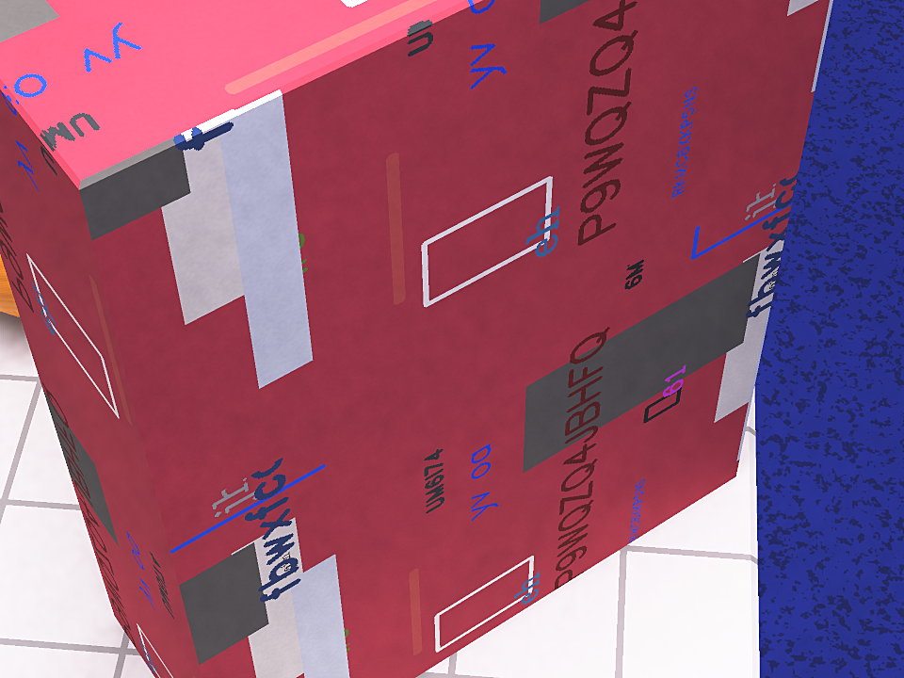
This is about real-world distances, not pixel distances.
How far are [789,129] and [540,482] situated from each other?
0.320ft

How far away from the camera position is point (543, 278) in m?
0.34

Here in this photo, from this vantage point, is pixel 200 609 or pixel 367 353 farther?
pixel 200 609

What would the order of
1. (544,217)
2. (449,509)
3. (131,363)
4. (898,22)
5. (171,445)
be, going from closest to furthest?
(131,363), (171,445), (544,217), (449,509), (898,22)

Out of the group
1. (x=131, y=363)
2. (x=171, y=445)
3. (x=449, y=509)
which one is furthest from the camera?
(x=449, y=509)

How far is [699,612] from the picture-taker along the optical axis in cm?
43.8

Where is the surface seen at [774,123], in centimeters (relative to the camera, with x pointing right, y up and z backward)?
(6.5, 4.3, -35.4)

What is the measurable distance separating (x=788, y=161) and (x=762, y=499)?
4.049 feet

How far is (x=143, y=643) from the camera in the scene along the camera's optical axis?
416 millimetres

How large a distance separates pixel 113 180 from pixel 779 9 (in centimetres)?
13.8

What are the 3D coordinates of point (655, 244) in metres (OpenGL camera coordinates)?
(0.041, 0.019, -0.358)

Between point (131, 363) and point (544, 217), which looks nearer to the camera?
point (131, 363)

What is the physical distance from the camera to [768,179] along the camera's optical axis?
36.8 centimetres

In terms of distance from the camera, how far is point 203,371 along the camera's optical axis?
11.67 inches

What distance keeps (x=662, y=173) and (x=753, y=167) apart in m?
0.03

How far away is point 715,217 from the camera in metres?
0.36

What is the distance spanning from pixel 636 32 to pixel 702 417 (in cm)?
14.3

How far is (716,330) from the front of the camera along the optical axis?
1.311 ft

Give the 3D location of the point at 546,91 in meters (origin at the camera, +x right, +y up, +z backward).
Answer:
(0.016, 0.042, -0.302)

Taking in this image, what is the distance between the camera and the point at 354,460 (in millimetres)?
344

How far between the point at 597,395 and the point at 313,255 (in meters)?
0.11

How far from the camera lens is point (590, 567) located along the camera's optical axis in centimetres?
44.5

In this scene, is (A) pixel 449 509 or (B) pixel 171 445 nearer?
(B) pixel 171 445
